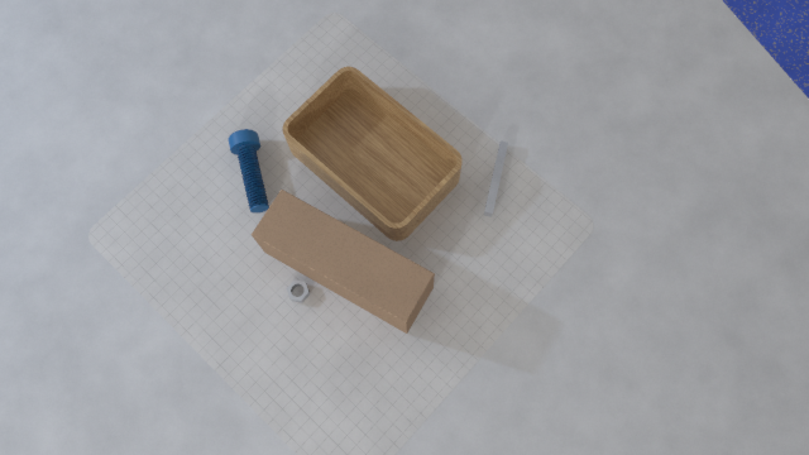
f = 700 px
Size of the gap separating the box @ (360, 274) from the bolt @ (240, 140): 0.02 metres
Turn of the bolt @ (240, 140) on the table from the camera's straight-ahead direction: 13 deg
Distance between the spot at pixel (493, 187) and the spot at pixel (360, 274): 0.17 metres
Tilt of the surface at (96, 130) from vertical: 90 deg
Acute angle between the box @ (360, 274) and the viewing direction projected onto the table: 57 deg
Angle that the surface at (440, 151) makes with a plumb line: 2 deg
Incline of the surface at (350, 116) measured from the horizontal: 0 deg
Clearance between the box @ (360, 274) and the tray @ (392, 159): 0.02 metres
